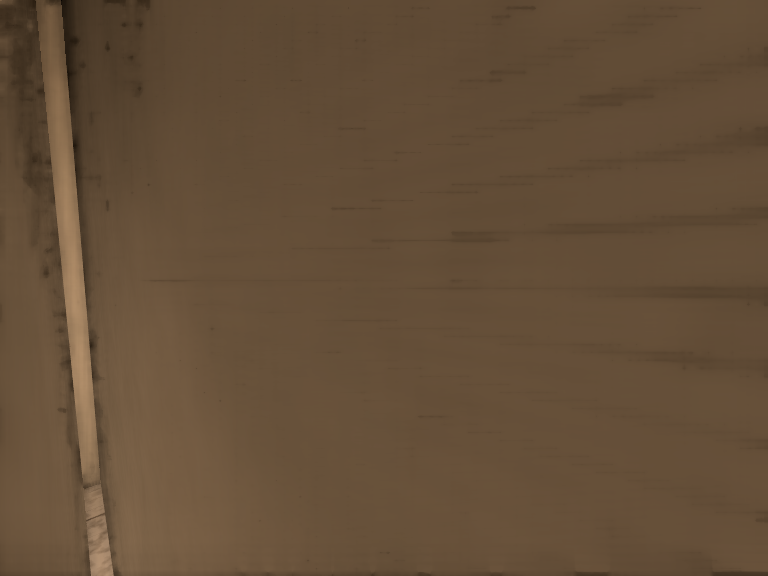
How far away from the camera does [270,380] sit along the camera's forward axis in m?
0.16

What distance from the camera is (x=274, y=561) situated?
171 mm

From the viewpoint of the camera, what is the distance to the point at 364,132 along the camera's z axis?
0.325ft

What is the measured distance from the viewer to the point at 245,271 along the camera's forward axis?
6.78 inches

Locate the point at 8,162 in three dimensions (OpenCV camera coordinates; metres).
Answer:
(-0.153, -0.051, 0.141)

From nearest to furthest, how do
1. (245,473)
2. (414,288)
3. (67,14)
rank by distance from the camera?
(414,288), (245,473), (67,14)

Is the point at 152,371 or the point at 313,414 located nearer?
the point at 313,414

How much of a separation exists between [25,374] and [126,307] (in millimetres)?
490

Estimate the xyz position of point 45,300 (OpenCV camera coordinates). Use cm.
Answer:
(-27.9, 1.0, 28.5)

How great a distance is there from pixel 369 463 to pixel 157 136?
0.33m

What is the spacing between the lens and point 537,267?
6.6 cm

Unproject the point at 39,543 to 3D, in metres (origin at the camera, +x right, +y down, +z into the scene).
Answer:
(-0.126, 0.093, 0.126)

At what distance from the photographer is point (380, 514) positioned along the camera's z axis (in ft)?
0.35

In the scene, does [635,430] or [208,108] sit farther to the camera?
[208,108]

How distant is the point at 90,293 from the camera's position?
1381mm

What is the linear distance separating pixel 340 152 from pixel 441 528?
11.0cm

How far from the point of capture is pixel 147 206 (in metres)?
0.35

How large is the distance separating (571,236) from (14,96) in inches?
11.29

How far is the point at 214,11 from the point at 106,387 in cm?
123.9

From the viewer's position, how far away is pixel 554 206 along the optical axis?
0.06 meters

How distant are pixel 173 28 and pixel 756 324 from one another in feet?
1.07

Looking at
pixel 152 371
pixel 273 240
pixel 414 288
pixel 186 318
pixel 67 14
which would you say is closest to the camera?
pixel 414 288

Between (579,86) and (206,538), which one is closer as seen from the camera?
(579,86)
